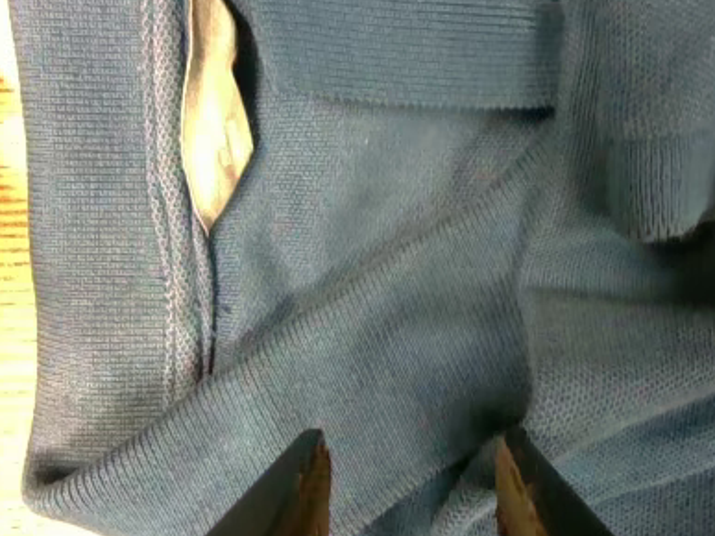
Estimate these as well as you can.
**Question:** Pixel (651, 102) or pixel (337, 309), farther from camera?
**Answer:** Pixel (337, 309)

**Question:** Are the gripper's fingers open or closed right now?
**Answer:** The gripper is open, with a gap between its two fingers.

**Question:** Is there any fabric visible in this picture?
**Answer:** Yes, fabric fills most of the picture.

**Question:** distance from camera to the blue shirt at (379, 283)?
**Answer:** 0.13 meters

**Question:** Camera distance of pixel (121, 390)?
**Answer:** 0.13 meters

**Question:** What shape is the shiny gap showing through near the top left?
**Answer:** It is a long, narrow sliver that tapers to a point at the bottom.

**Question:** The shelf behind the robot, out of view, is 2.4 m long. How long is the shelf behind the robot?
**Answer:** 2.4 m

